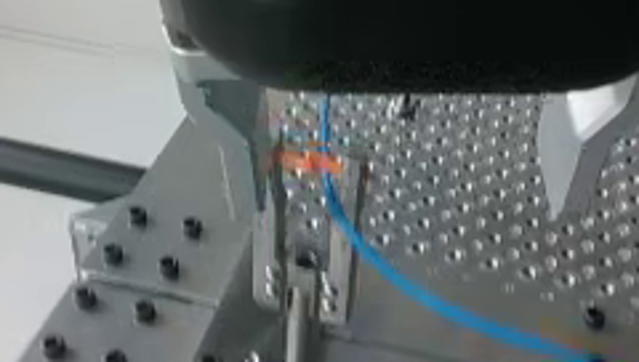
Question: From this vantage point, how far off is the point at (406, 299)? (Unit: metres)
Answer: 0.409 metres

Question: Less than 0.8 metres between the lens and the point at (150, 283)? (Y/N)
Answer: Y

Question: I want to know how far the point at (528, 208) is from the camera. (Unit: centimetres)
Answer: 46.8 centimetres

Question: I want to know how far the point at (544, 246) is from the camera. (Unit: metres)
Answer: 0.445 metres

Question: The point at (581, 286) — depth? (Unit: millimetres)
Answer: 424 millimetres

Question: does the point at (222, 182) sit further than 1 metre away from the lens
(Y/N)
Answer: N

